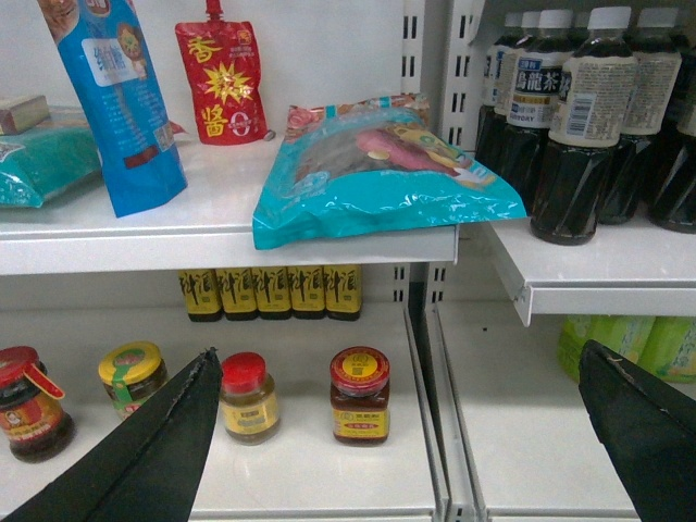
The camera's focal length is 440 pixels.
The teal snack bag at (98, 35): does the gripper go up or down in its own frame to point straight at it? Up
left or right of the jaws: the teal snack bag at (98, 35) Left
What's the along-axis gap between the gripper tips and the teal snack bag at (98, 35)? 12.2 inches
